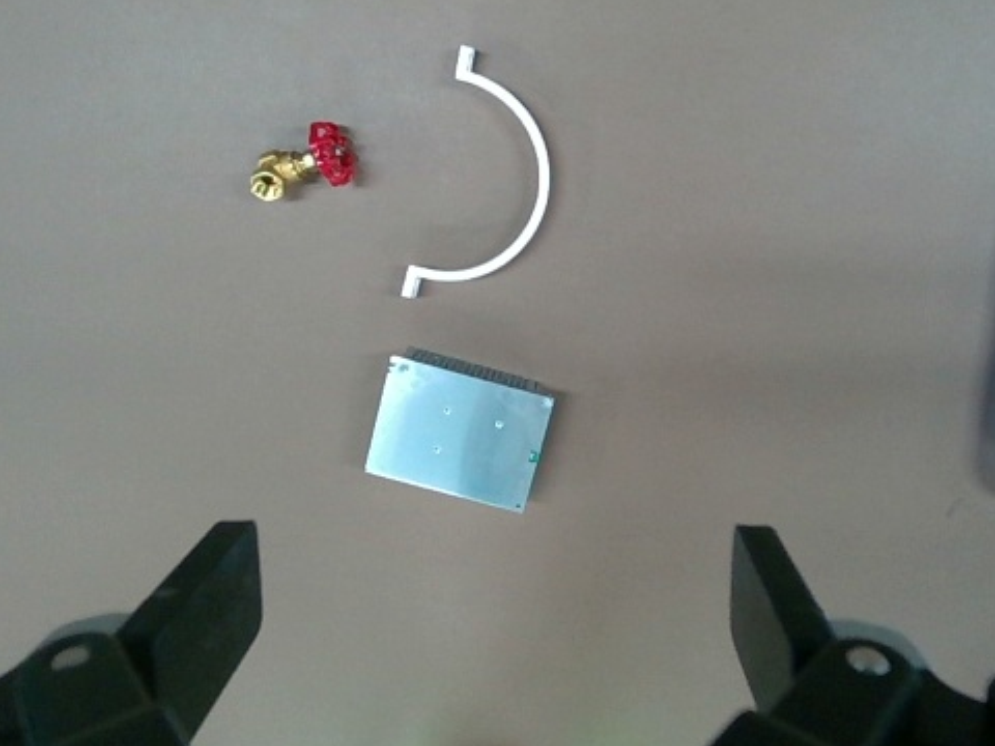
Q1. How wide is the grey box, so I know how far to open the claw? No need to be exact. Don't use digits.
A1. thirteen centimetres

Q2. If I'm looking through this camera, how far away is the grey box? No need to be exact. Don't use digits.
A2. sixty-three centimetres

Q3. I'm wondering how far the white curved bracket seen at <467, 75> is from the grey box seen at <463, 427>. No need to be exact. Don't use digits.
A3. twenty-seven centimetres

